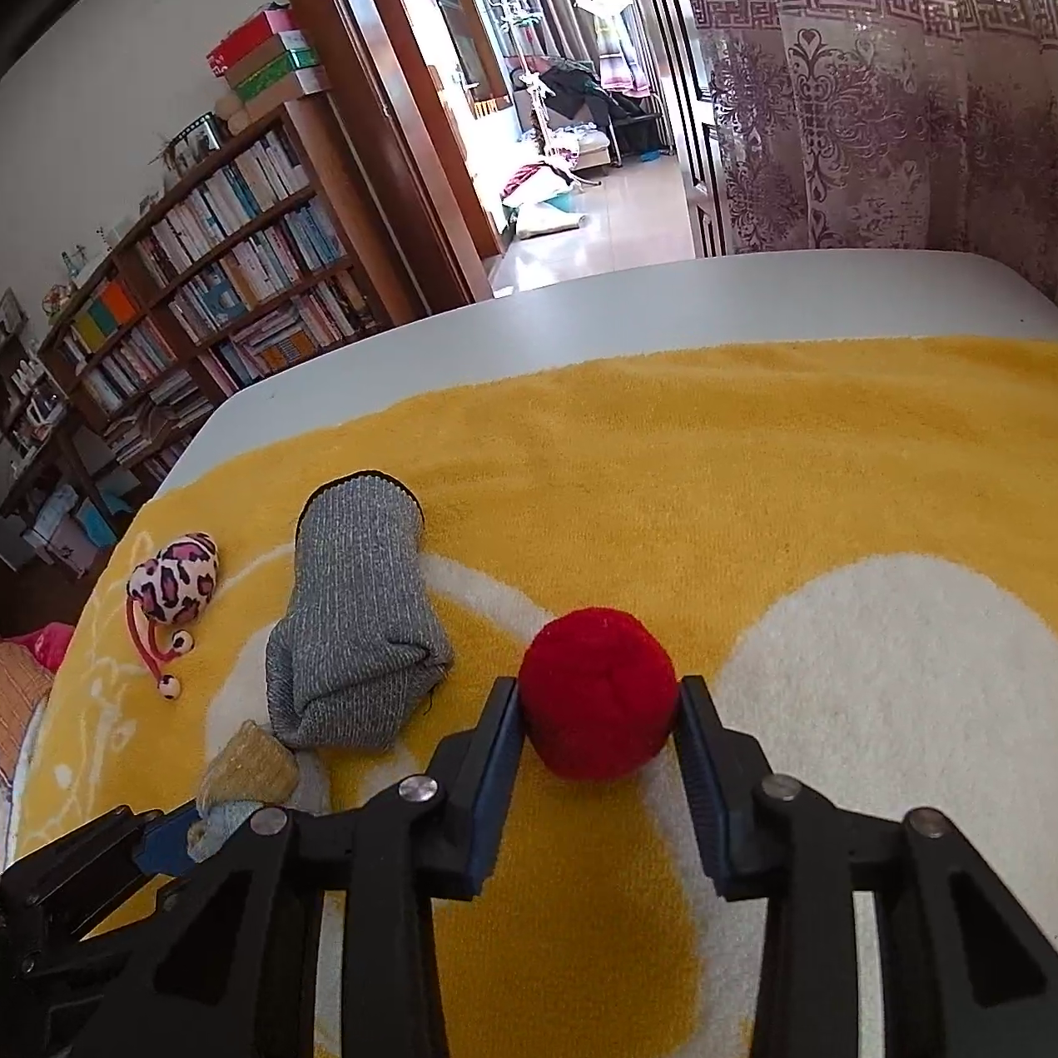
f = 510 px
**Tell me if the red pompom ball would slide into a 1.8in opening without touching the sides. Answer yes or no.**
Yes.

